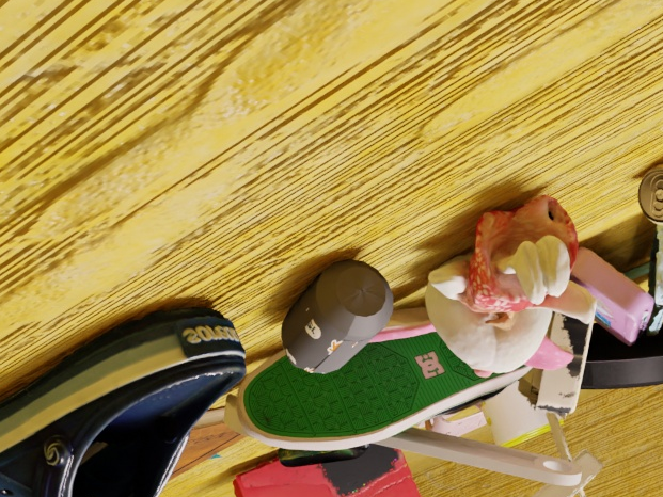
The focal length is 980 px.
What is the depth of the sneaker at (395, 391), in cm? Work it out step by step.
Edge pixels: (226, 415), (529, 368)
Real size across the line of sight ~ 22.5 cm
Apparent size = sqrt((529 - 226)**2 + (415 - 368)**2) = 307 px
Depth = focal length * real size / apparent size = 980 * 22.5 / 307 = 71.8 cm
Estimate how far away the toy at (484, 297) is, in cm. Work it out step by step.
Edge pixels: (393, 316), (594, 316)
Real size across the line of sight ~ 12.5 cm
Apparent size = 594 - 393 = 201 px
Depth = focal length * real size / apparent size = 980 * 12.5 / 201 = 60.9 cm
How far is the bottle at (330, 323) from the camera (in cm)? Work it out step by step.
Edge pixels: (290, 360), (379, 272)
Real size across the line of sight ~ 7.3 cm
Apparent size = sqrt((379 - 290)**2 + (360 - 272)**2) = 125 px
Depth = focal length * real size / apparent size = 980 * 7.3 / 125 = 57.2 cm
